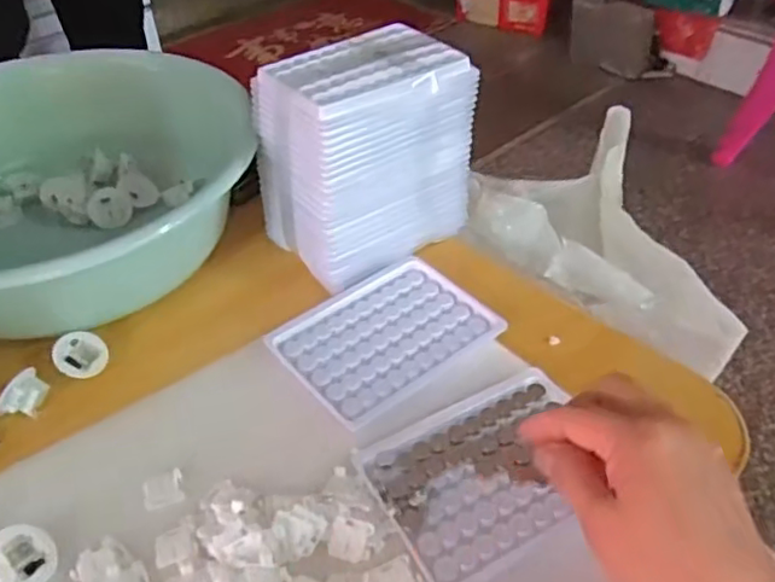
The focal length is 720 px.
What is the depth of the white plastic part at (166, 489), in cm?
39.1
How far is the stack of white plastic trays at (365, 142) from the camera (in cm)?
52.4
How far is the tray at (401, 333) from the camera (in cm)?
47.2
